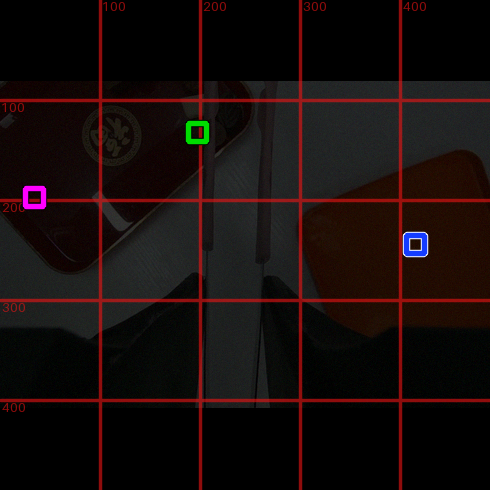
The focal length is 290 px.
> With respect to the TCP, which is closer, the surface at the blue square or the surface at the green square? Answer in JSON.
{"answer": "surface at the green square"}
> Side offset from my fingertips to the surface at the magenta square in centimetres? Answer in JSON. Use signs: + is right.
{"right_cm": -19.2}
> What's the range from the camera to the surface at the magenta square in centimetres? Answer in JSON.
{"answer_cm": 27.6}
